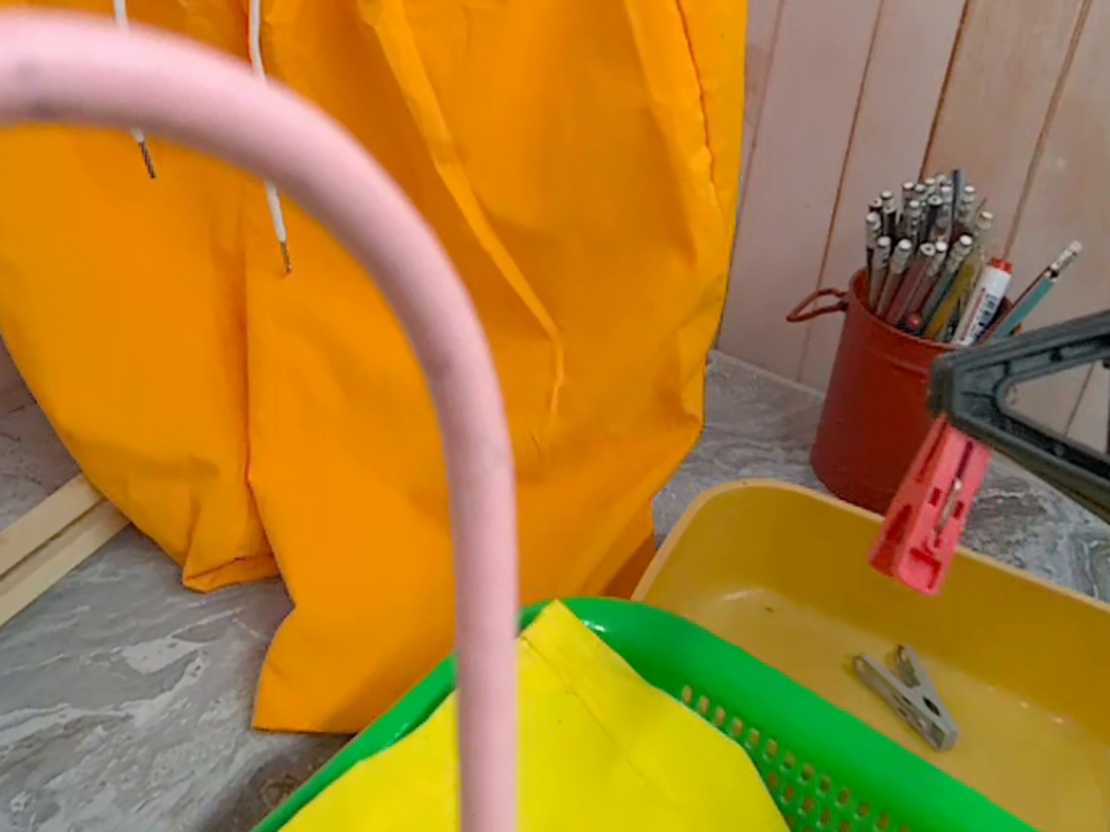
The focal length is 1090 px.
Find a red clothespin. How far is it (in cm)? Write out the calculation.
Position in the image: (936, 492)
Edges: (898, 582), (965, 437)
Span in the image = sqrt((965 - 898)^2 + (582 - 437)^2) = 160 px
True span ≈ 4.4 cm
Distance from the camera = focal length * true span / span in the image = 1090 * 4.4 / 160 = 30.0 cm
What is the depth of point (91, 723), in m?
0.486
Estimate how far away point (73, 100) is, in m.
0.060
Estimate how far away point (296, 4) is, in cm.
50.7
